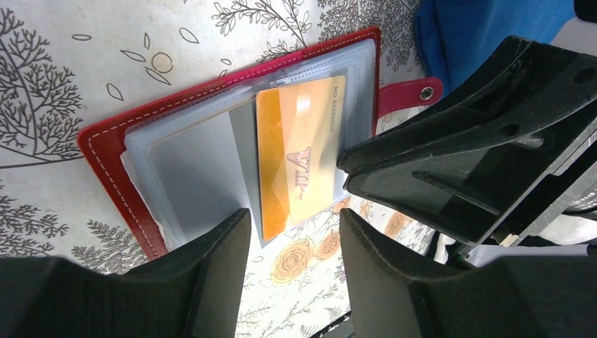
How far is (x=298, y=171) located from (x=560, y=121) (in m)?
0.12

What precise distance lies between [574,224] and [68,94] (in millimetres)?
531

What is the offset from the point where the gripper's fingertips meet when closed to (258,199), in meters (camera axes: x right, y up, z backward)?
(-0.019, 0.005, -0.006)

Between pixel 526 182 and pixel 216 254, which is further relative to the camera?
pixel 526 182

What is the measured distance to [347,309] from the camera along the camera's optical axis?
13.17 inches

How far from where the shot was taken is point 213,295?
0.271 feet

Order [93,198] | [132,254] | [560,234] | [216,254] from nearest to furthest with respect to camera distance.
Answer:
[216,254] → [93,198] → [132,254] → [560,234]

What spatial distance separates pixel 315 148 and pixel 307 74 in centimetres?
4.1

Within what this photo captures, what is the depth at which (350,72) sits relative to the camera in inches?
6.31

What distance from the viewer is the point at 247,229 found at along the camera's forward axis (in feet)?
0.45

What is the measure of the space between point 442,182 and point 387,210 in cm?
13.8

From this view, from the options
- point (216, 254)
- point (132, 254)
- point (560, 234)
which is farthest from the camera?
point (560, 234)

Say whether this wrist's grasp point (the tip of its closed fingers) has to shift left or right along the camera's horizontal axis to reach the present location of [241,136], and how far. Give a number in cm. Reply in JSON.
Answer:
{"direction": "left", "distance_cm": 2.3}

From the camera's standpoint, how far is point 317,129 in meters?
0.16

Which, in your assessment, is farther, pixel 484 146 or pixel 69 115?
pixel 484 146

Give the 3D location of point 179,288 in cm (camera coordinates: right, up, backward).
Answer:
(-2.4, -2.3, -6.0)

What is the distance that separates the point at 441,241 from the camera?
43.1 centimetres

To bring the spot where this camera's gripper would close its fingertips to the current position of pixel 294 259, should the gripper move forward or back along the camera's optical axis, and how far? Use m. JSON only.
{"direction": "forward", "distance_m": 0.073}

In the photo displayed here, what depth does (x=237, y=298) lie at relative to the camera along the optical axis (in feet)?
0.39

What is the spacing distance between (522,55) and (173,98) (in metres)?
0.17

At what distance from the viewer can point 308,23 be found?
0.14 m

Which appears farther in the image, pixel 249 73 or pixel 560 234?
pixel 560 234

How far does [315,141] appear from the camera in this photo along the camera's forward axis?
164mm

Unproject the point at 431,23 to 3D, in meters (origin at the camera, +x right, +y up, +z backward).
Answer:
(0.086, 0.097, -0.196)

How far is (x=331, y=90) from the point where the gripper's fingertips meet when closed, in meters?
0.06

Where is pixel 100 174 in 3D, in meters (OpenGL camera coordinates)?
(-0.073, -0.001, -0.110)

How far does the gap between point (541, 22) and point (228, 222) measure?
30.8 centimetres
